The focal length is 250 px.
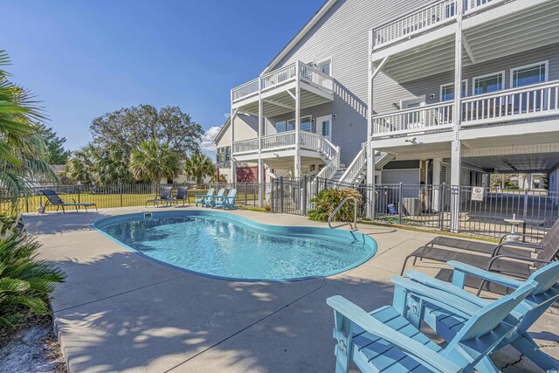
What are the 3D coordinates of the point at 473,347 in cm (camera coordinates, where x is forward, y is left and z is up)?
(152, -116, -96)

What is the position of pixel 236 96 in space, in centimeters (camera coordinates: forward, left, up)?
(1691, 288, 600)

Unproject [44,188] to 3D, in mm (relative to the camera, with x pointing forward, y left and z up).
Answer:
(13547, 12537, -93)

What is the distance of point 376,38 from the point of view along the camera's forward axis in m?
10.9

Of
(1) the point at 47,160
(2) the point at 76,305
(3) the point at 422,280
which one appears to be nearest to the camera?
(3) the point at 422,280

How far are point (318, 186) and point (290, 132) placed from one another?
3767 millimetres

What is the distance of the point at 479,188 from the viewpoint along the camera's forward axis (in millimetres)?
7707

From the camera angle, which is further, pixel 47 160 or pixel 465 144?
pixel 465 144

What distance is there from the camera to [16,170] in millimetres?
4453

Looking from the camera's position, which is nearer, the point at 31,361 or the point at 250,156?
the point at 31,361

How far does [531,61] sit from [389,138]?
609cm

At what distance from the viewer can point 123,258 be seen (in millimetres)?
5176

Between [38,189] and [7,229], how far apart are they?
10.9m

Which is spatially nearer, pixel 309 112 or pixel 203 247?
pixel 203 247

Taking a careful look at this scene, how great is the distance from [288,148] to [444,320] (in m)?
12.1

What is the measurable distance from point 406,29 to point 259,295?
11.9m

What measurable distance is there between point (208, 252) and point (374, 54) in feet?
33.0

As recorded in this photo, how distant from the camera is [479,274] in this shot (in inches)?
96.4

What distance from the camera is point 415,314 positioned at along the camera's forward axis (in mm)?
2270

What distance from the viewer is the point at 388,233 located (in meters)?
7.56

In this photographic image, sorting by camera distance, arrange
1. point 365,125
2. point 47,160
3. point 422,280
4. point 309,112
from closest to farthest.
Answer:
point 422,280 → point 47,160 → point 365,125 → point 309,112

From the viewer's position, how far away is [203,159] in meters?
26.6

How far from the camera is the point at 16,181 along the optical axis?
4199mm
